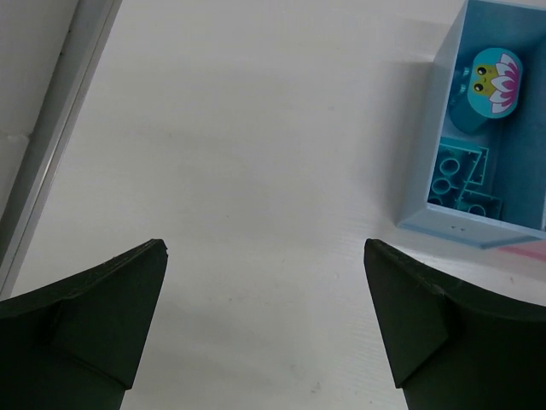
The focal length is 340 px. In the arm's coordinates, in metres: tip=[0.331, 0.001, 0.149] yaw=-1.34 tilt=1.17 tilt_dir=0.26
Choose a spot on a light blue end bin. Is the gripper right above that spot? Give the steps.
Light blue end bin: pixel (505, 190)
Going straight down, the gripper lands at: (282, 273)
Offset right in the picture ≈ 0.178 m
Offset up in the picture ≈ 0.060 m
Picture right, in the arm's axes = (cos(yaw), sin(yaw)) = (cos(-1.34), sin(-1.34)) = (0.229, -0.973)
Picture up, in the arm's axes = (-sin(yaw), cos(yaw)) = (0.973, 0.229)
Move = offset right * picture right + offset up * picture up = 0.178 * (0.229, -0.973) + 0.060 * (0.973, 0.229) = (0.099, -0.159) m
New position = tip + move = (0.331, 0.001) + (0.099, -0.159) = (0.430, -0.158) m
Length of the move = sqrt(0.099^2 + (-0.159)^2) = 0.187 m
Lined up (within 0.02 m)? 0.187 >= 0.02, so no
